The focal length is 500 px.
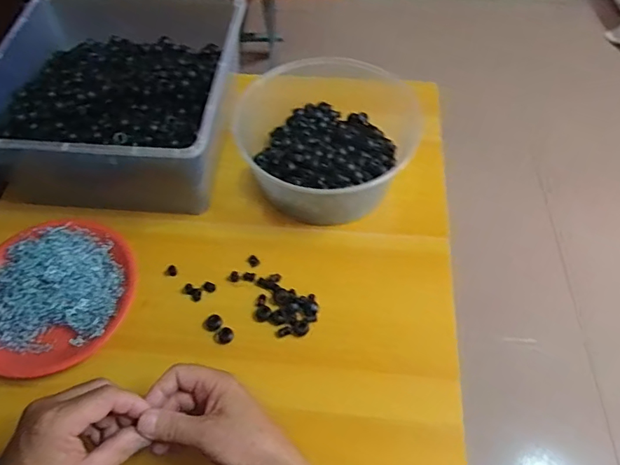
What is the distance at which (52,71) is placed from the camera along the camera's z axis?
718 mm

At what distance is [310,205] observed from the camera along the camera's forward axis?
0.606m

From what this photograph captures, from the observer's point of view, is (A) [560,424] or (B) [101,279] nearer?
(B) [101,279]

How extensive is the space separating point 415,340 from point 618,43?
1.493 meters

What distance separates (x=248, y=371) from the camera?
535mm

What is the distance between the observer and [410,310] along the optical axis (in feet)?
1.843

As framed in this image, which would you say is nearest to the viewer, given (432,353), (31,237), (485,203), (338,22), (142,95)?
(432,353)

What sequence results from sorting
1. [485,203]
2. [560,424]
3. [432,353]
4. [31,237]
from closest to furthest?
[432,353]
[31,237]
[560,424]
[485,203]

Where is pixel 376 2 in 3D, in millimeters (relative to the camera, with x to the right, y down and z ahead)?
(232, -804, 1763)

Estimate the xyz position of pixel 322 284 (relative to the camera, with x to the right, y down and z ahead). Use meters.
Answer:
(0.015, 0.061, 0.584)

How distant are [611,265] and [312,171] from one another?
0.775m

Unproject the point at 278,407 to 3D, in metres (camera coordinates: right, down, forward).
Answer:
(-0.033, 0.181, 0.517)

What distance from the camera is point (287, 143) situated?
66.9 centimetres

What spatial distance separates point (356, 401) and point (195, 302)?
0.215 meters

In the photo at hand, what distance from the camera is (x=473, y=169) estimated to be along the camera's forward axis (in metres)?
1.219

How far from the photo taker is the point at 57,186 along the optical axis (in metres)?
0.684

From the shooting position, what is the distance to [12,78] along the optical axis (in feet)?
2.188

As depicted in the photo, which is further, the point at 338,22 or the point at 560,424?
the point at 338,22

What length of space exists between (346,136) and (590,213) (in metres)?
0.709

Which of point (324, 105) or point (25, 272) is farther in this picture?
point (324, 105)

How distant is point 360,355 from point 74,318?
320 millimetres

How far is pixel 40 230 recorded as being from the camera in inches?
23.96

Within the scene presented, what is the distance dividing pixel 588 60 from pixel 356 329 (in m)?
1.596
